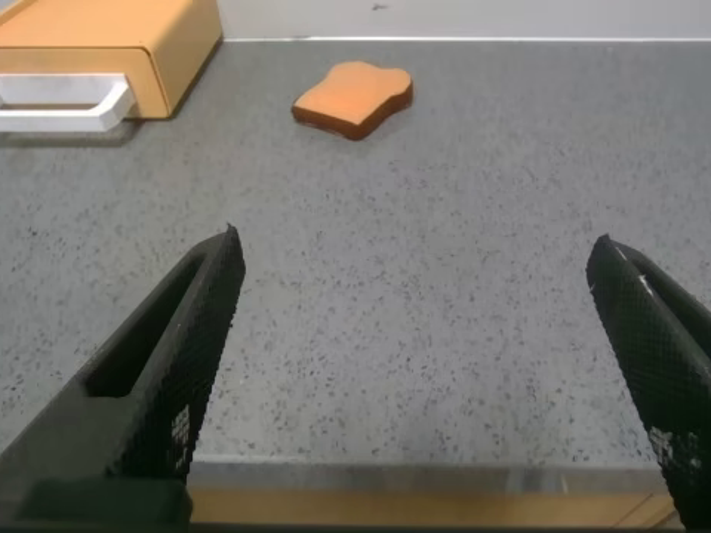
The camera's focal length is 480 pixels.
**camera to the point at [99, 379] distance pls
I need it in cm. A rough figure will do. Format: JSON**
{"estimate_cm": 8}

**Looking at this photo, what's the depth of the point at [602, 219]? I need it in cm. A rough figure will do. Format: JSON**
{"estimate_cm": 37}

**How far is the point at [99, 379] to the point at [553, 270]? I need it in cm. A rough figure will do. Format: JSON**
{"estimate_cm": 32}

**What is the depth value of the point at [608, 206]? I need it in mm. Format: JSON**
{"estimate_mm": 384}

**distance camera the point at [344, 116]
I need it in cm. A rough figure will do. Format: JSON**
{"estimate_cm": 46}

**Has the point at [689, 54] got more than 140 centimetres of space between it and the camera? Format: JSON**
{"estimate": false}

